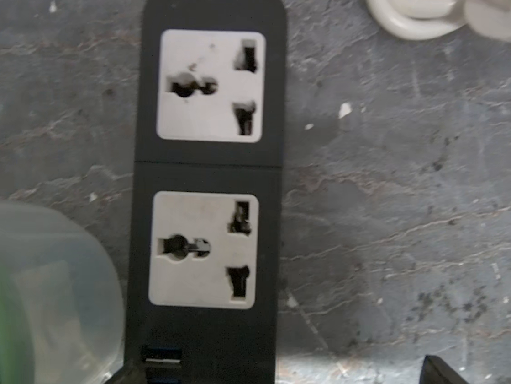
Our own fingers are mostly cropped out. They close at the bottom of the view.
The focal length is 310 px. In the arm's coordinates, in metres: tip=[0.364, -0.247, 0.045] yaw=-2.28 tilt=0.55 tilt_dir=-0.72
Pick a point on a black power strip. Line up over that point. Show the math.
Black power strip: pixel (203, 349)
Going straight down, the gripper lands at: (283, 378)
Gap right in the picture ~ -0.026 m
Gap up in the picture ~ 0.008 m
Picture right, in the arm's axes = (cos(yaw), sin(yaw)) = (cos(-2.28), sin(-2.28)) = (-0.651, -0.759)
Picture up, in the arm's axes = (-sin(yaw), cos(yaw)) = (0.759, -0.651)
Move = gap right * picture right + gap up * picture up = -0.026 * (-0.651, -0.759) + 0.008 * (0.759, -0.651) = (0.023, 0.015) m
Target = tip + move = (0.364, -0.247) + (0.023, 0.015) = (0.387, -0.232) m
Distance to move = sqrt(0.023**2 + 0.015**2) = 0.027 m
Lined up before the move (within 0.02 m)? 0.027 >= 0.02, so no
